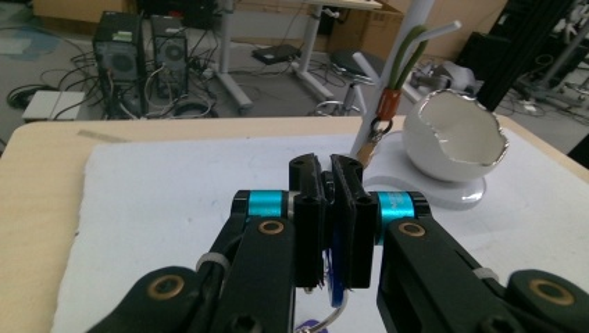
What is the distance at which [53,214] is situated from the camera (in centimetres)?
30.5

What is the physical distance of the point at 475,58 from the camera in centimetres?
299.3

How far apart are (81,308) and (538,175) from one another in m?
0.684

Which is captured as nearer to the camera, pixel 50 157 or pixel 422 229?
pixel 422 229

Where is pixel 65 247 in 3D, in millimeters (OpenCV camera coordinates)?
(-215, 76, 281)

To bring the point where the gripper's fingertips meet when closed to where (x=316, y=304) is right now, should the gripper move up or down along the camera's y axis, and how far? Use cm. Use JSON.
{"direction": "down", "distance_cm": 11.7}

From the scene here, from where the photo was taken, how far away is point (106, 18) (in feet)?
4.604

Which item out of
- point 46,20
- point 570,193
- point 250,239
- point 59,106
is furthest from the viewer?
point 46,20

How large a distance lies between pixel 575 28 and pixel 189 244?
4.003 meters

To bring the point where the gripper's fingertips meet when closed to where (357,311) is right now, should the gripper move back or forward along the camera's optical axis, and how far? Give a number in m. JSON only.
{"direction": "forward", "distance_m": 0.160}

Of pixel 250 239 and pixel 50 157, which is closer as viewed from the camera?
pixel 250 239

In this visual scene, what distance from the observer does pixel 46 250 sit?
0.276m

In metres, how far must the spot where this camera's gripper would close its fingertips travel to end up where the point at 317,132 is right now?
0.404

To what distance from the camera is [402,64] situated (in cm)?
30.0

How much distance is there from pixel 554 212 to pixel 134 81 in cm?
152.3

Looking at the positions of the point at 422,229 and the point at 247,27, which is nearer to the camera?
the point at 422,229

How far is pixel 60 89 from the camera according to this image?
1514 mm

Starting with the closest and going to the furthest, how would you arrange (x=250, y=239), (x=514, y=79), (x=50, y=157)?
(x=250, y=239)
(x=50, y=157)
(x=514, y=79)

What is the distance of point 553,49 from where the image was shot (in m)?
3.048

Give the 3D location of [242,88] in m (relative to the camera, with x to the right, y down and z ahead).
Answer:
(-0.333, -0.500, 1.920)

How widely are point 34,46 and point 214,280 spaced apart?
239.3cm

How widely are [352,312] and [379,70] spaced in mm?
1259

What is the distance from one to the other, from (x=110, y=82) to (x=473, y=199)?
4.787 feet

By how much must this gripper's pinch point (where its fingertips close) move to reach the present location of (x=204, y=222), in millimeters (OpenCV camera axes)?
(-102, 51, 198)

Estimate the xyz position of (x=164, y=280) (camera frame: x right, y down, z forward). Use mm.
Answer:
(-24, 21, 56)

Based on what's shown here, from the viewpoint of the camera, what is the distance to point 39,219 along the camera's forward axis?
0.976 ft

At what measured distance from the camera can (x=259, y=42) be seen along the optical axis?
96.83 inches
